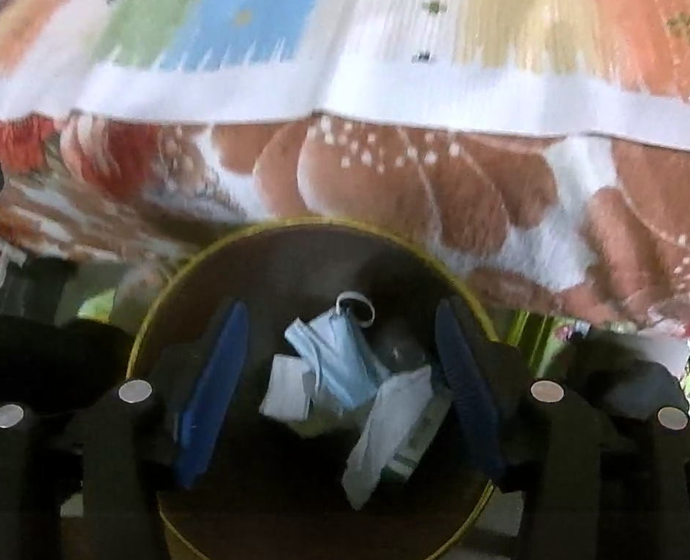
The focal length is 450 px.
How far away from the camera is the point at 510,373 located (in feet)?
0.295

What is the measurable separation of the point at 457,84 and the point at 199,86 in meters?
0.173

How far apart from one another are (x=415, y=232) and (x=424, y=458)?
21.5 cm

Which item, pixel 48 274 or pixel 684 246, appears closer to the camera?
pixel 684 246

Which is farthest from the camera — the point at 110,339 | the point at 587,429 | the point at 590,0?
the point at 110,339

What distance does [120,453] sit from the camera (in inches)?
2.67

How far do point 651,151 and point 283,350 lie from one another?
371 millimetres

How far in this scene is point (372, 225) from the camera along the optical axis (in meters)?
0.271

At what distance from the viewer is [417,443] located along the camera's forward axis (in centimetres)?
36.6

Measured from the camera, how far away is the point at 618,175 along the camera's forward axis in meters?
0.201

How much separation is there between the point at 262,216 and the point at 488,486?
21.8 cm

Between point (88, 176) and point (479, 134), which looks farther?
point (88, 176)

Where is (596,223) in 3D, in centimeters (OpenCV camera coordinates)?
(13.6, -2.5, 21.4)

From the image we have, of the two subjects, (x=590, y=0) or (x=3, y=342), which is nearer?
(x=590, y=0)

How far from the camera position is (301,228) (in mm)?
288

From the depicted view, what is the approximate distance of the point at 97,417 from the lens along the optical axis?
0.075 meters

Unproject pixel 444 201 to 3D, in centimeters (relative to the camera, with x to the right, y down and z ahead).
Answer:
(5.4, -4.1, 23.6)

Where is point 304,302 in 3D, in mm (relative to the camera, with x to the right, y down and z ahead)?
(-36, 21, 404)

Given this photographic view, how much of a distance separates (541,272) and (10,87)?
0.507 meters

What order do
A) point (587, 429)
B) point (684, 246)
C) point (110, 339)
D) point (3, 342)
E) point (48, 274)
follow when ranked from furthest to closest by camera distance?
1. point (48, 274)
2. point (110, 339)
3. point (3, 342)
4. point (684, 246)
5. point (587, 429)

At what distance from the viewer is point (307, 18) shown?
26.6cm

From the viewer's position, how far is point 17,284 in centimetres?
76.3

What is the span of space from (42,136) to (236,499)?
13.63 inches
